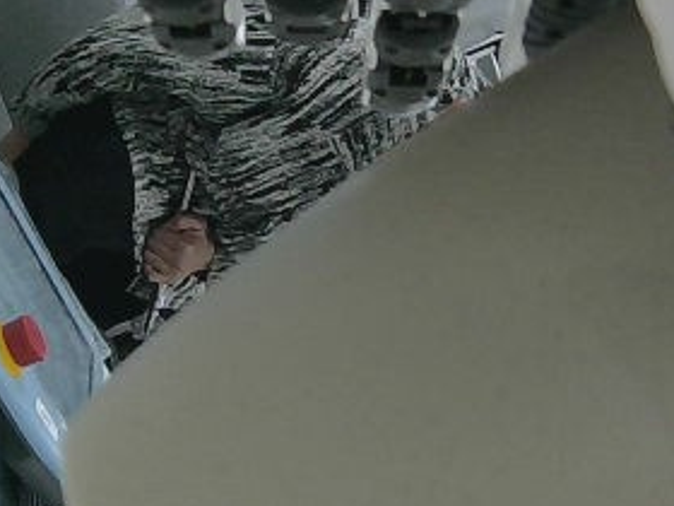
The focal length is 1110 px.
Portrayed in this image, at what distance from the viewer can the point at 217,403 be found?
11.7 centimetres

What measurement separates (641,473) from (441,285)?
0.085ft

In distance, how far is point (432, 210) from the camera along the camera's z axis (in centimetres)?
11.2

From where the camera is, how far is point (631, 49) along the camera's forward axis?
0.359ft

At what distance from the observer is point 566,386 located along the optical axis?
106 millimetres

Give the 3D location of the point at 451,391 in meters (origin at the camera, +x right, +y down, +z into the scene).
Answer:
(0.011, 0.013, 0.108)

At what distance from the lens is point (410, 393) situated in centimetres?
10.9

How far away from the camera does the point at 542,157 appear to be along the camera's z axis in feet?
0.357

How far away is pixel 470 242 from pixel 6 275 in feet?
2.070

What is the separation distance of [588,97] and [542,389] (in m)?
0.029

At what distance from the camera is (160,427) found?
0.392 feet

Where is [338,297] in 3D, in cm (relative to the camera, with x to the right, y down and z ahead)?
(0.0, 0.5, 11.3)

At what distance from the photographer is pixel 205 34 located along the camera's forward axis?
15.6 cm

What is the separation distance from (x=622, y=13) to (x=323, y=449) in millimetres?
53

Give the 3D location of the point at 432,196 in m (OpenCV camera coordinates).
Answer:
(0.010, -0.006, 0.112)

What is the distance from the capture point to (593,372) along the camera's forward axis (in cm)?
10.6
